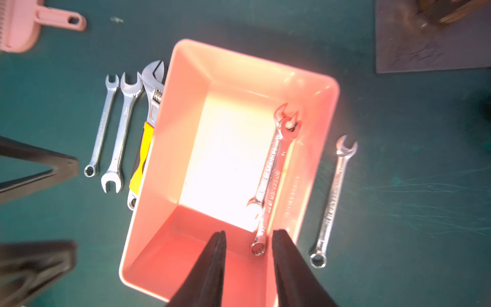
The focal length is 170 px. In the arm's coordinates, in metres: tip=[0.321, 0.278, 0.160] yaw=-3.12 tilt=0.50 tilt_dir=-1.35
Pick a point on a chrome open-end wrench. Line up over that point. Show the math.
Chrome open-end wrench: at (287, 134)
Spot straight below the gripper: (255, 190)
Error right in the picture ≈ 0.043 m
Error up in the picture ≈ 0.072 m
Picture right, in the arm's axes = (cos(yaw), sin(yaw)) = (cos(-3.12), sin(-3.12)) = (-1.000, -0.022)
Picture up, in the arm's axes = (-sin(yaw), cos(yaw)) = (0.022, -1.000)
Move = error right × picture right + error up × picture up = 0.043 × (-1.000, -0.022) + 0.072 × (0.022, -1.000) = (-0.041, -0.073) m
New position = tip + move = (0.321, 0.278) + (-0.041, -0.073) = (0.280, 0.205) m
Length of the move = √((-0.041)² + (-0.073)²) = 0.084 m
Lined up before the move (within 0.02 m)? 0.084 ≥ 0.02, so no
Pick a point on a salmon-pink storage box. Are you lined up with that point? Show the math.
Salmon-pink storage box: at (225, 91)
Spot straight below the gripper: (255, 190)
Error right in the picture ≈ -0.043 m
Error up in the picture ≈ 0.130 m
Picture right, in the arm's axes = (cos(yaw), sin(yaw)) = (cos(-3.12), sin(-3.12)) = (-1.000, -0.022)
Picture up, in the arm's axes = (-sin(yaw), cos(yaw)) = (0.022, -1.000)
Move = error right × picture right + error up × picture up = -0.043 × (-1.000, -0.022) + 0.130 × (0.022, -1.000) = (0.046, -0.129) m
New position = tip + move = (0.321, 0.278) + (0.046, -0.129) = (0.367, 0.149) m
Length of the move = √(0.046² + (-0.129)²) = 0.137 m
Lined up (within 0.02 m)? 0.137 ≥ 0.02, so no
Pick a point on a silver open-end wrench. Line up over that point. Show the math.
Silver open-end wrench: at (132, 91)
Spot straight below the gripper: (255, 190)
Error right in the picture ≈ -0.184 m
Error up in the picture ≈ 0.132 m
Picture right, in the arm's axes = (cos(yaw), sin(yaw)) = (cos(-3.12), sin(-3.12)) = (-1.000, -0.022)
Picture up, in the arm's axes = (-sin(yaw), cos(yaw)) = (0.022, -1.000)
Move = error right × picture right + error up × picture up = -0.184 × (-1.000, -0.022) + 0.132 × (0.022, -1.000) = (0.187, -0.128) m
New position = tip + move = (0.321, 0.278) + (0.187, -0.128) = (0.508, 0.150) m
Length of the move = √(0.187² + (-0.128)²) = 0.227 m
Lined up before the move (within 0.02 m)? 0.227 ≥ 0.02, so no
